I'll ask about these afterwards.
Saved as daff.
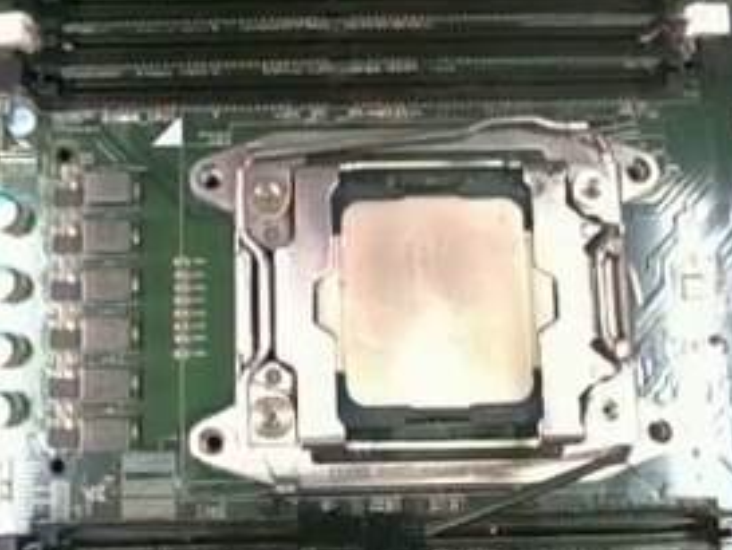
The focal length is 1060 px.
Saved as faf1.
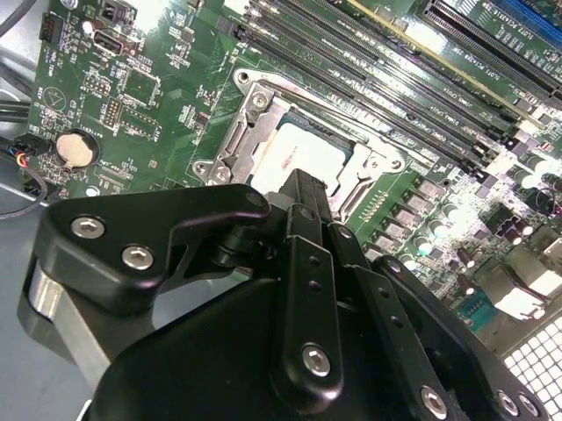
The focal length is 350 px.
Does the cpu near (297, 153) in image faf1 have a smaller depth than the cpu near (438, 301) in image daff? yes
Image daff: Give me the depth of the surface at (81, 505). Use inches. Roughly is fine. 9
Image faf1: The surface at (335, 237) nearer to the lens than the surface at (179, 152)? yes
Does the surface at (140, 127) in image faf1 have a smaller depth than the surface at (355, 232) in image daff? yes
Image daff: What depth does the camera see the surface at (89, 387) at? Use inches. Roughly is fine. 9
